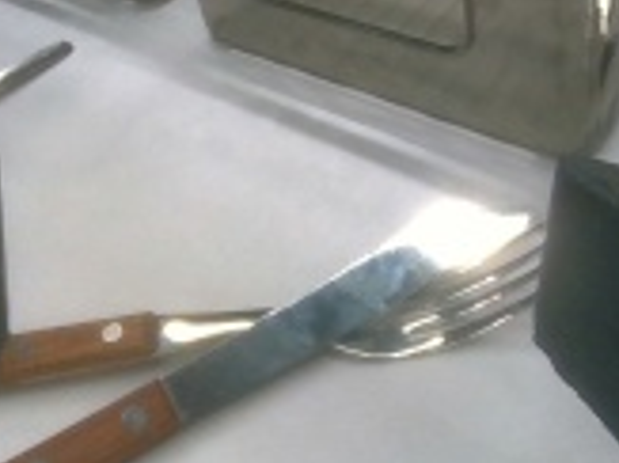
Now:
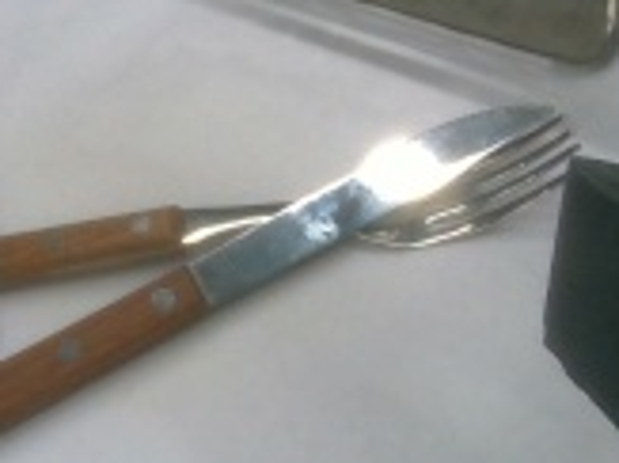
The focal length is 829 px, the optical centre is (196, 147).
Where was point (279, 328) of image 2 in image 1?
[253, 446]
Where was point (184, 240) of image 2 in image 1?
[158, 350]
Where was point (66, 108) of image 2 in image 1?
[41, 194]
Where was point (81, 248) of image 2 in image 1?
[51, 357]
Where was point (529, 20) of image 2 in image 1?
[510, 114]
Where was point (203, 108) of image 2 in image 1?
[179, 197]
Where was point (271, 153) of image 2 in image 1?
[248, 250]
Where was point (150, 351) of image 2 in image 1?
out of view
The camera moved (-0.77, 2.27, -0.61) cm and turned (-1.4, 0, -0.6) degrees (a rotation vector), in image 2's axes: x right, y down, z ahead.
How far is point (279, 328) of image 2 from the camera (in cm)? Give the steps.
Same point in image 1: (253, 446)
Lens distortion: small
Corrected for the turn = (253, 446) rotated by (1.4, 0, 0.6) degrees = (250, 424)
Parallax in y = 424 - 328 = 96 px
Pixels from centre = 424 - 147 = 277 px
Depth = (focal length * move down - pixels from centre * move ahead) / parallax = (829 * 2.27 - 277 * (-0.61)) / 96 = (1881.83 - (-168.97)) / 96 = 2050.8 / 96 = 21.4 cm
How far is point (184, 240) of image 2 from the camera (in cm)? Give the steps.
Same point in image 1: (158, 350)
Lens distortion: small
Corrected for the turn = (158, 350) rotated by (1.4, 0, 0.6) degrees = (156, 328)
Parallax in y = 328 - 240 = 88 px
Pixels from centre = 328 - 147 = 181 px
Depth = (focal length * move down - pixels from centre * move ahead) / parallax = (829 * 2.27 - 181 * (-0.61)) / 88 = (1881.83 - (-110.41)) / 88 = 1992.24 / 88 = 22.6 cm
